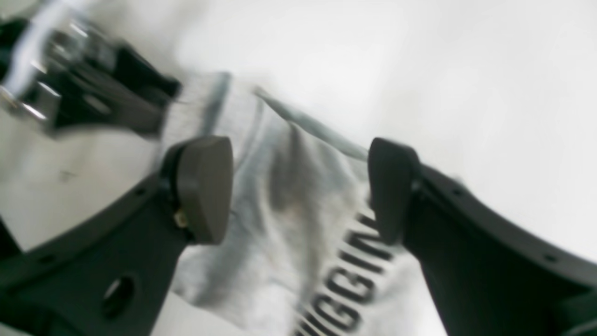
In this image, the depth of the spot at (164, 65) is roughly 27.4 cm.
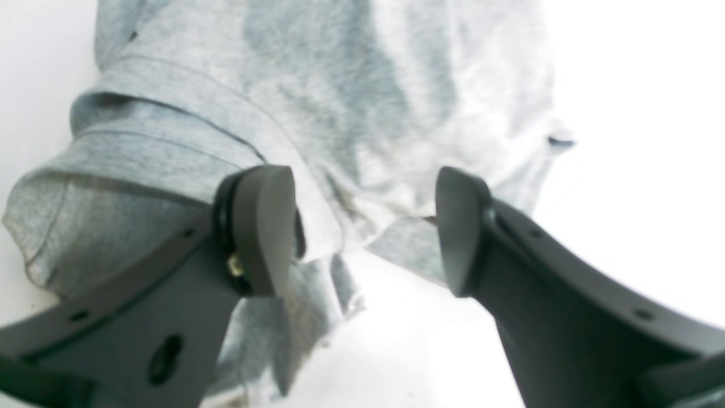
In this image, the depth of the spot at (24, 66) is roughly 21.9 cm.
